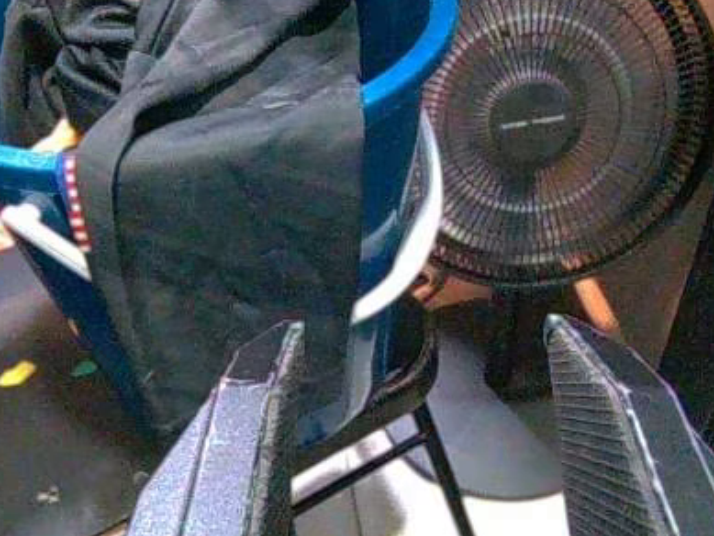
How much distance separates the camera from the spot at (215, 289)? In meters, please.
0.364 m.

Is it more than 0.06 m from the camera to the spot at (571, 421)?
Yes.

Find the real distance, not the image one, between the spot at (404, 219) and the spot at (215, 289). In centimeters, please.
15.2 cm.

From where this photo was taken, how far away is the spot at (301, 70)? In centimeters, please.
41.9 cm.

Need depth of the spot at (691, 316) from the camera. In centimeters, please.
71.5 cm.

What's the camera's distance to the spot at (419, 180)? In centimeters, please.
50.1 cm.

